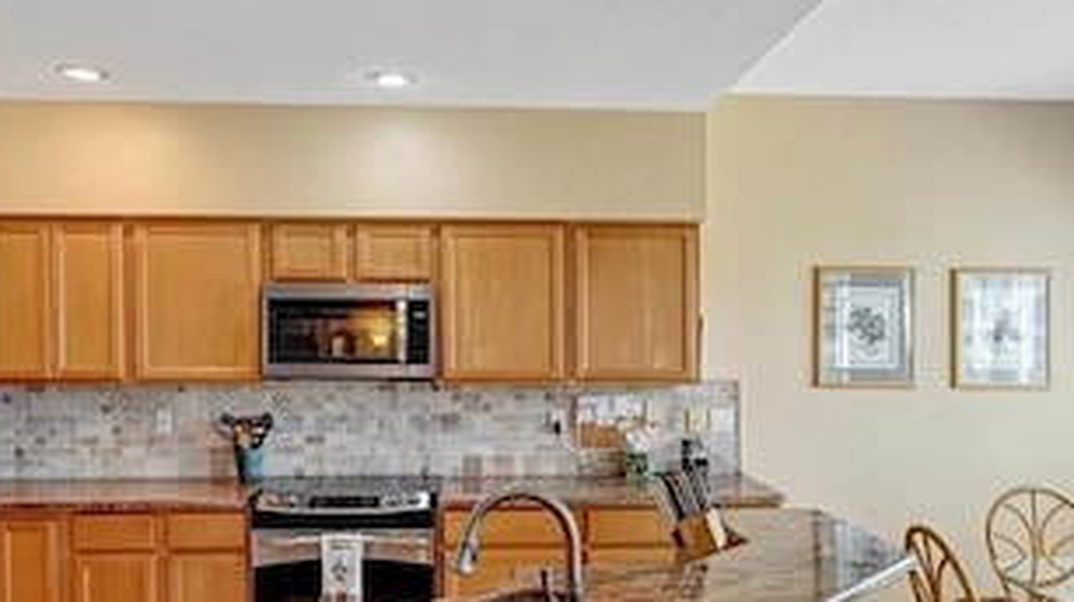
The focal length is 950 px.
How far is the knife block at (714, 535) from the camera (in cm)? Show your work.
Edge pixels: (677, 559), (745, 536)
Real span: about 19.2 cm
Apparent span = sqrt((745 - 677)^2 + (559 - 536)^2) = 72 px
Depth = focal length * real span / apparent span = 950 * 19.2 / 72 = 253.3 cm
